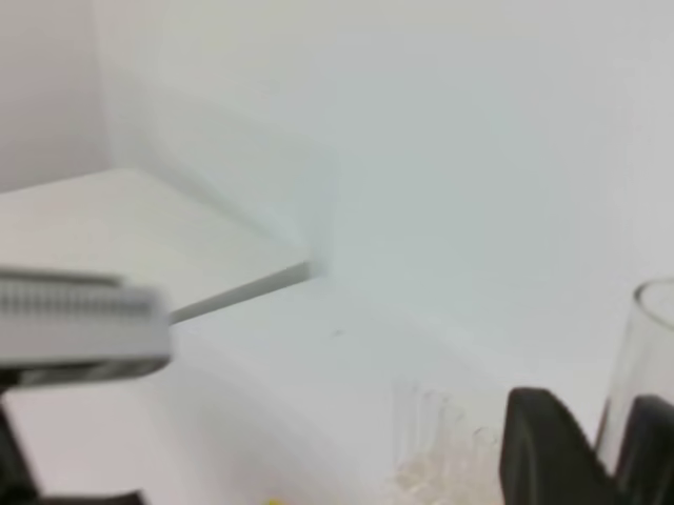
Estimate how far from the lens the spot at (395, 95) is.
About 494 mm.
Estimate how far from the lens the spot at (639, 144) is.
About 363 mm.
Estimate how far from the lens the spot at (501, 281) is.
About 467 mm.
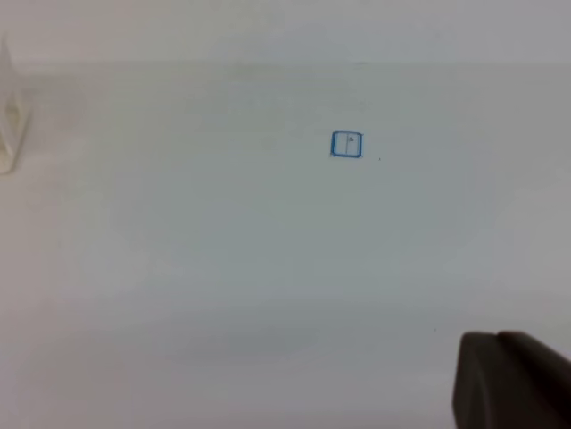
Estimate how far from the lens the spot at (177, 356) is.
About 250 mm.
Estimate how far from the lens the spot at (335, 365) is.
About 249 mm.
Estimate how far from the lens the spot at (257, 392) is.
About 239 mm.
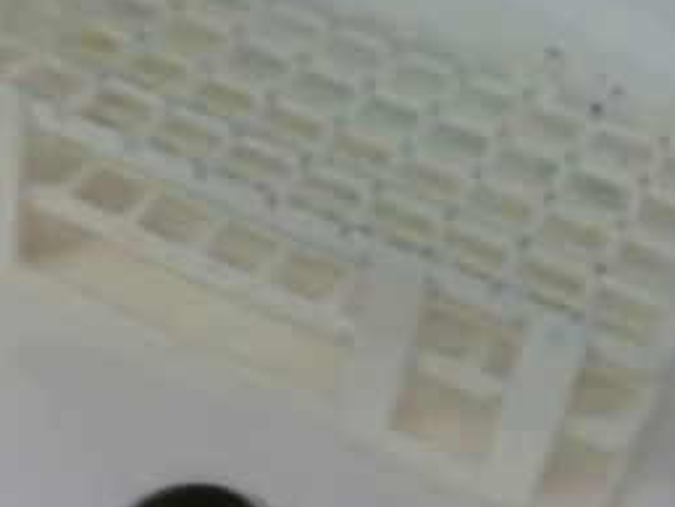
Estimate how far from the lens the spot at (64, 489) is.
About 332 mm.
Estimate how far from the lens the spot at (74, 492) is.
About 333 mm.
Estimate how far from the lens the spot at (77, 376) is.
About 347 mm.
